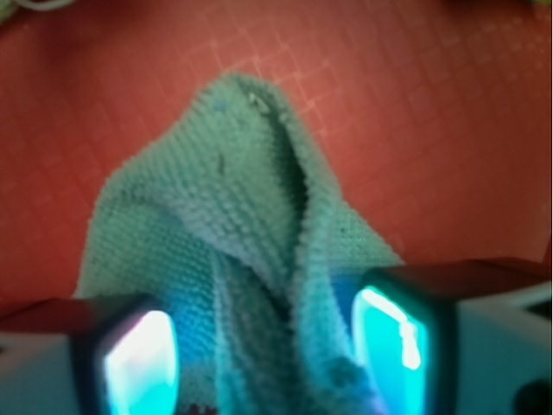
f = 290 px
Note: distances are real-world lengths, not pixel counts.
The segment joining the point at column 89, row 111 and the point at column 365, row 203 has a length of 8.9 centimeters.
The depth of the point at column 89, row 111 is 8.3 centimeters.
The range from the camera to the point at column 393, row 124 is 8.7 centimeters.
In this image, the depth of the point at column 16, row 112 is roughly 8.1 centimeters.
The camera is separated from the point at column 60, row 275 by 8.7 centimeters.
